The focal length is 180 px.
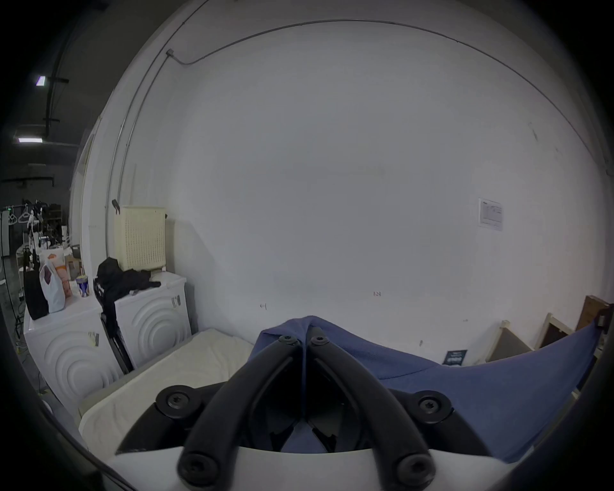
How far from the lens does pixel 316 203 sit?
0.934m

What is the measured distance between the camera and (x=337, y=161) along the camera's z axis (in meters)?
0.882

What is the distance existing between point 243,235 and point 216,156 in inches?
24.02

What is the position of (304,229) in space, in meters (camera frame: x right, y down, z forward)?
(-0.014, -0.090, 0.964)

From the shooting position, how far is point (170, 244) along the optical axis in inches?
49.90

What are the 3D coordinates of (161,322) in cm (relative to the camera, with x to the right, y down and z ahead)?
(-94.5, 49.4, 87.0)

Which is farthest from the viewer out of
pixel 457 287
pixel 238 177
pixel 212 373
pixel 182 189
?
pixel 182 189

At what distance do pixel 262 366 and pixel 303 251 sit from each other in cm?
91.2

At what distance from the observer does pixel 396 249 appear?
2.799 feet

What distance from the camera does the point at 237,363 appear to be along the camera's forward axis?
0.827 meters

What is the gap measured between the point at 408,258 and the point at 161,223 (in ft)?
5.373

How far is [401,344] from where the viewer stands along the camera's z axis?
0.876 m

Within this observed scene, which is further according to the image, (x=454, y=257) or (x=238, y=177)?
(x=238, y=177)

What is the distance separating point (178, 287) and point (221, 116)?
1.276 metres

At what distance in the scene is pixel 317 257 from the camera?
3.152 ft

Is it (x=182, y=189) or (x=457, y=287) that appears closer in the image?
(x=457, y=287)

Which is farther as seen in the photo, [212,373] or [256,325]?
[256,325]

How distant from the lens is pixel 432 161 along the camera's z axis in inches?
29.50

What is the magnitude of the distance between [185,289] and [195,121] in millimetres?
1421

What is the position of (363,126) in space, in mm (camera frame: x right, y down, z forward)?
(305, -653, 821)

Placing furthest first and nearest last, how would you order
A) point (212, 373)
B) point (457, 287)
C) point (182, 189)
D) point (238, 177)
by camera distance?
point (182, 189) > point (238, 177) > point (457, 287) > point (212, 373)

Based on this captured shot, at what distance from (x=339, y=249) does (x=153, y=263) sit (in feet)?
4.282

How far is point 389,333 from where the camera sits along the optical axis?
0.891 metres
